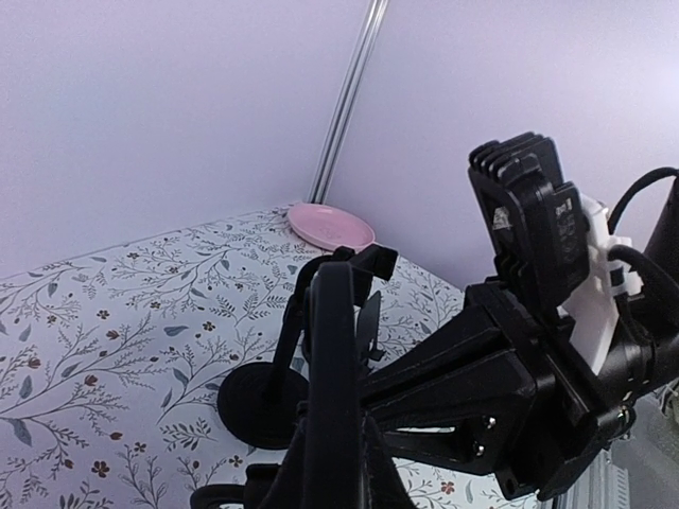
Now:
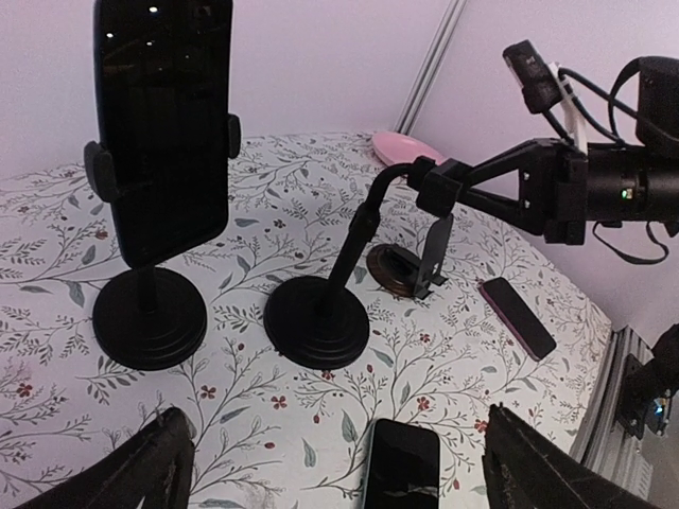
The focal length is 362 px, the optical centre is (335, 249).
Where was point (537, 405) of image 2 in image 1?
hidden
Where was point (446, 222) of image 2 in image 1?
[374, 301]
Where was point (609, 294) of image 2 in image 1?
hidden
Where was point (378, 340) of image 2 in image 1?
hidden
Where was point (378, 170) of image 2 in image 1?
[298, 249]
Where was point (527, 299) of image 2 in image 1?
hidden
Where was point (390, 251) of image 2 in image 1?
hidden
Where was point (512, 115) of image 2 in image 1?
[423, 167]
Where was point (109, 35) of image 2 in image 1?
moved
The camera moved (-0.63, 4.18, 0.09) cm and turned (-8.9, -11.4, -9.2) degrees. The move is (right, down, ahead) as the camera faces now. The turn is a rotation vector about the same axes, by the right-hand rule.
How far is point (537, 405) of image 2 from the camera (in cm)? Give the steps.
Same point in image 1: hidden, so can't triangulate
Depth: about 37.6 cm
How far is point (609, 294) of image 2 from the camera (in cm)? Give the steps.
Same point in image 1: hidden, so can't triangulate
Depth: about 61.8 cm
